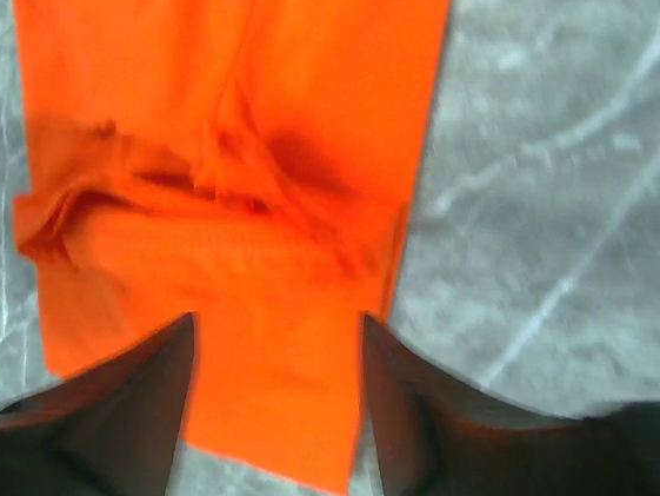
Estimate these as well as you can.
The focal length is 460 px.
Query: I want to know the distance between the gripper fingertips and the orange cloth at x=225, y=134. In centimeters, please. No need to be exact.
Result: Around 9 cm.
